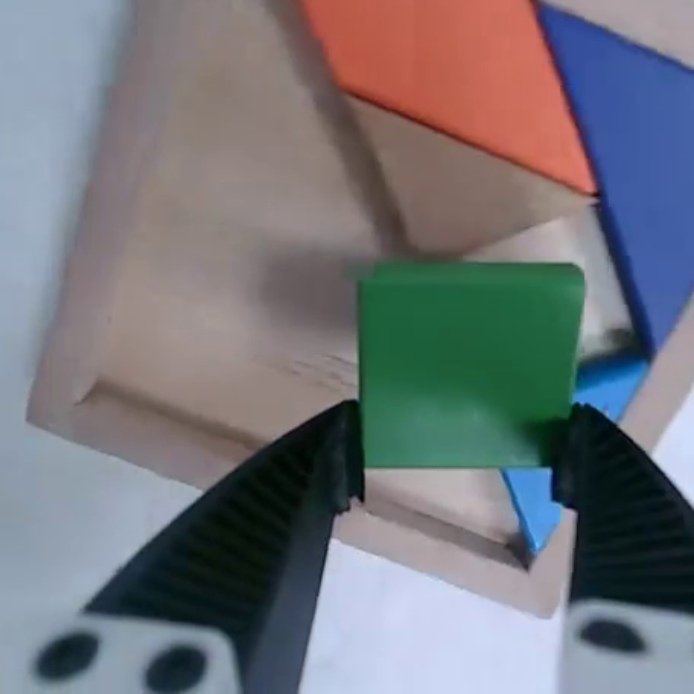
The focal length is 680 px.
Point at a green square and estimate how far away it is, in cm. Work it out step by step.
Location: (469, 362)
Endpoints: (359, 366), (577, 366)
Size in the image = 577 - 359 = 218 px
Actual size: about 3.6 cm
Depth = focal length * actual size / size in the image = 680 * 3.6 / 218 = 11.2 cm
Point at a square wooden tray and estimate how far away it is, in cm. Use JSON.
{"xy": [82, 408], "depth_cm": 14.3}
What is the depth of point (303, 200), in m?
0.129
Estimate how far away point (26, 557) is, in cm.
15.5
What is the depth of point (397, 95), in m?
0.116
